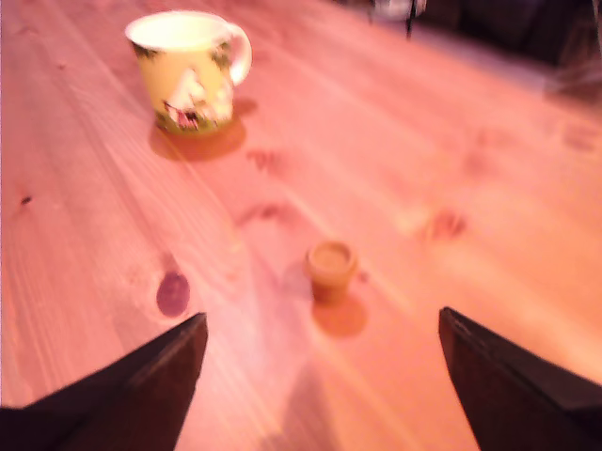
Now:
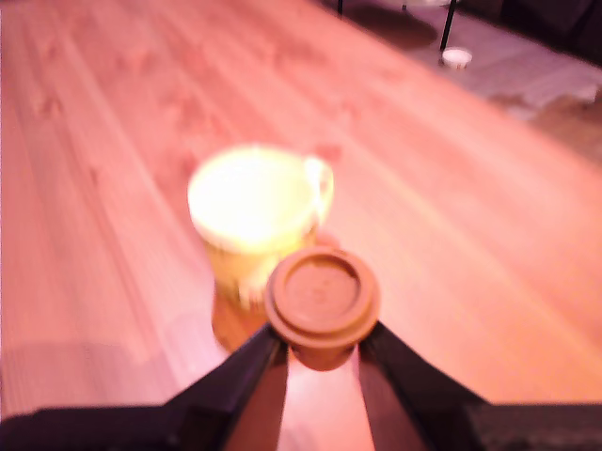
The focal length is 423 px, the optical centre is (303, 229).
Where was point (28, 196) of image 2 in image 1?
[6, 80]
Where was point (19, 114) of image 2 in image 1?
[0, 36]
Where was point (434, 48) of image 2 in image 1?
hidden
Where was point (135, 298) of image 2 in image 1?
[89, 131]
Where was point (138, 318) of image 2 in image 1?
[91, 141]
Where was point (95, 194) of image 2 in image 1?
[61, 78]
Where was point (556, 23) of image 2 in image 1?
[507, 29]
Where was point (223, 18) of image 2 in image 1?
out of view
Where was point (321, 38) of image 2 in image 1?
out of view
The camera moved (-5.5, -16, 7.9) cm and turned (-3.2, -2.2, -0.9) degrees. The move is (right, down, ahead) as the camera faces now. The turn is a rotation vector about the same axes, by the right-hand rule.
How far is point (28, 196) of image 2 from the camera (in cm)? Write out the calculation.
Match in image 1: (6, 80)
Lens distortion: small
With the camera's turn undone = (6, 80) rotated by (3.2, 2.2, 0.9) degrees = (26, 53)
Parallax in y = 53 − 196 = -143 px
Pixels from centre = 53 − 229 = -176 px
Depth = (focal length × move down − pixels from centre × move ahead) / parallax = (423 × (-16) − (-176) × 7.9) / (-143) = (-6768 − (-1390.4)) / (-143) = -5377.6 / (-143) = 37.6 cm
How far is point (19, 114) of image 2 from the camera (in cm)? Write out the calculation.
Match in image 1: (0, 36)
Lens distortion: small
With the camera's turn undone = (0, 36) rotated by (3.2, 2.2, 0.9) degrees = (19, 8)
Parallax in y = 8 − 114 = -106 px
Pixels from centre = 8 − 229 = -221 px
Depth = (focal length × move down − pixels from centre × move ahead) / parallax = (423 × (-16) − (-221) × 7.9) / (-106) = (-6768 − (-1745.9)) / (-106) = -5022.1 / (-106) = 47.4 cm
